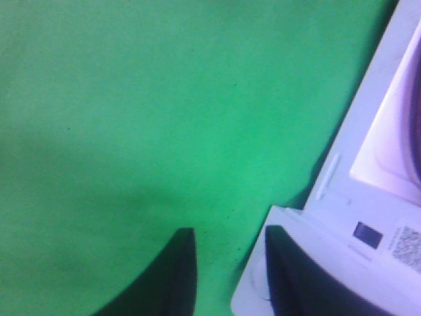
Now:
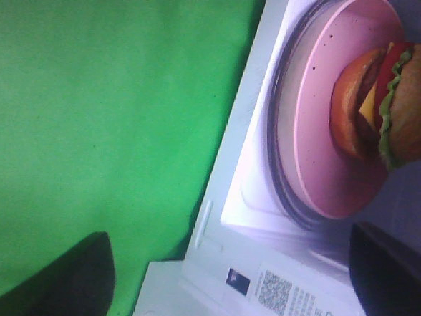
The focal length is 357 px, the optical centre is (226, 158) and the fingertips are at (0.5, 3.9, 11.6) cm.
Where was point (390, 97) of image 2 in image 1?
out of view
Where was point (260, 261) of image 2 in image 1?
[397, 217]
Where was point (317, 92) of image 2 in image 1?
out of view
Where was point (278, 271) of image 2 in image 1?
out of view
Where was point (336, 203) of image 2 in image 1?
out of view
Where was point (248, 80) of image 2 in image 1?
[397, 26]
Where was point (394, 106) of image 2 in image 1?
out of view
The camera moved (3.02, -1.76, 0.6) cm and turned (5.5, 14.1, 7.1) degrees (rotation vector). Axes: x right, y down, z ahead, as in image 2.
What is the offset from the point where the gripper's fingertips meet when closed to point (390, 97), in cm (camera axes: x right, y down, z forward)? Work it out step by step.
In image 1: out of view, so can't triangulate
Depth by eye ≈ 28.8 cm
Right of the camera = (x − centre x) × depth ÷ focal length = (390 − 226) × 28.8 ÷ 357 = 13.2 cm
Down from the camera = (y − centre y) × depth ÷ focal length = (97 − 158) × 28.8 ÷ 357 = -4.9 cm
From the fingertips = (right, down, depth) − fingertips = (13.2, -4.9, 28.8) − (0.5, 3.9, 11.6) = (12.7, -8.8, 17.2) cm
If I closed now, would that point be between the fingertips? no
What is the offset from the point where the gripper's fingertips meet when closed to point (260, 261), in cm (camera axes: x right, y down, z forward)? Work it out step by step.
In image 1: (397, 217)
Lens distortion: small
Corrected for the turn = (397, 217) rotated by (-5.5, -14.1, -7.1) degrees = (308, 231)
Shift in x = 308 − 260 = 48 px
Pixels from centre = 308 − 226 = 82 px
Depth = (focal length × move right − pixels from centre × move ahead) ÷ shift = (357 × 3.02 − 82 × 0.6) ÷ 48 = (1078.14 − 49.2) ÷ 48 = 1028.94 ÷ 48 = 21.4 cm
Right of the camera = (x − centre x) × depth ÷ focal length = (260 − 226) × 21.4 ÷ 357 = 2.0 cm
Down from the camera = (y − centre y) × depth ÷ focal length = (261 − 158) × 21.4 ÷ 357 = 6.2 cm
From the fingertips = (right, down, depth) − fingertips = (2.0, 6.2, 21.4) − (0.5, 3.9, 11.6) = (1.5, 2.3, 9.8) cm
If I closed now, would that point be between the fingertips? no
